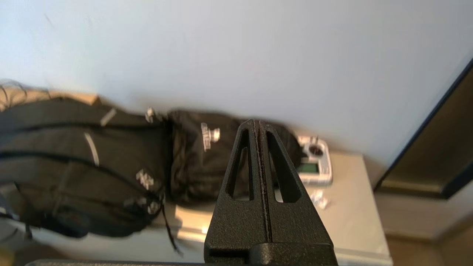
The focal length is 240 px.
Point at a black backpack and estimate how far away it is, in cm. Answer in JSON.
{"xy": [86, 153], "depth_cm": 49.1}
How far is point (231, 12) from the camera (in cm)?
54.2
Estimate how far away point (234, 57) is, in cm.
62.4
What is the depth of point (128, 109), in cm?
80.8
